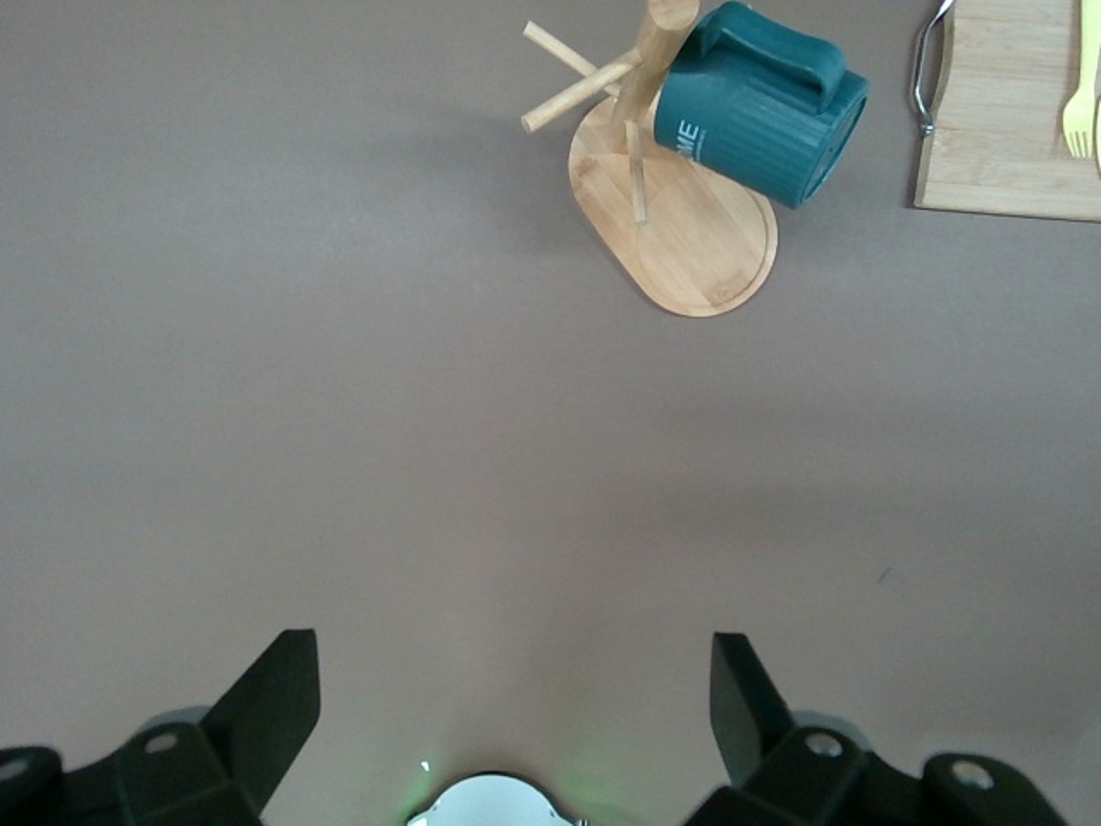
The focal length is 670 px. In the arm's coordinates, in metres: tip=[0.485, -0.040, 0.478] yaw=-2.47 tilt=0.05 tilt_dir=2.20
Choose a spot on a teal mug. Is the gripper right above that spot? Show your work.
Teal mug: pixel (762, 102)
Where the gripper would land: (547, 413)
Offset right in the image: about 0.126 m
Offset up in the image: about 0.203 m
Image right, in the arm's axes = (cos(yaw), sin(yaw)) = (cos(-2.47), sin(-2.47)) = (-0.783, -0.622)
Image up, in the arm's axes = (-sin(yaw), cos(yaw)) = (0.622, -0.783)
Move = offset right * image right + offset up * image up = 0.126 * (-0.783, -0.622) + 0.203 * (0.622, -0.783) = (0.028, -0.237) m
New position = tip + move = (0.485, -0.040) + (0.028, -0.237) = (0.513, -0.277) m
Distance to move = sqrt(0.028^2 + (-0.237)^2) = 0.239 m
Lined up (within 0.02 m)? 0.239 >= 0.02, so no
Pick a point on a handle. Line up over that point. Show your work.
Handle: pixel (812, 61)
Where the gripper would land: (547, 413)
Offset right in the image: about 0.141 m
Offset up in the image: about 0.213 m
Image right, in the arm's axes = (cos(yaw), sin(yaw)) = (cos(-2.47), sin(-2.47)) = (-0.783, -0.622)
Image up, in the arm's axes = (-sin(yaw), cos(yaw)) = (0.622, -0.783)
Move = offset right * image right + offset up * image up = 0.141 * (-0.783, -0.622) + 0.213 * (0.622, -0.783) = (0.022, -0.254) m
New position = tip + move = (0.485, -0.040) + (0.022, -0.254) = (0.507, -0.294) m
Distance to move = sqrt(0.022^2 + (-0.254)^2) = 0.255 m
Lined up before the move (within 0.02 m)? 0.255 >= 0.02, so no
